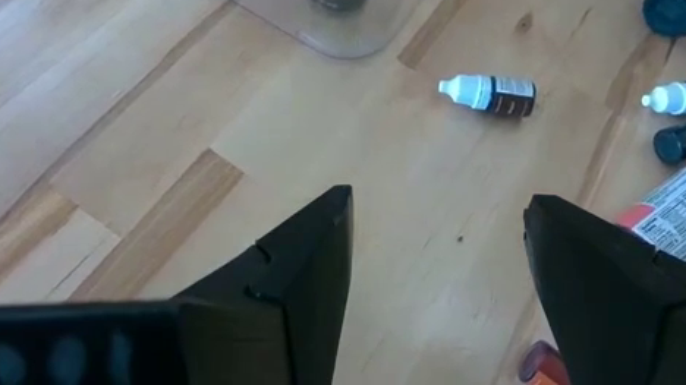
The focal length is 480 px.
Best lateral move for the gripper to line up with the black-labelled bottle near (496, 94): right.
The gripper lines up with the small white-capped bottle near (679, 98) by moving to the right.
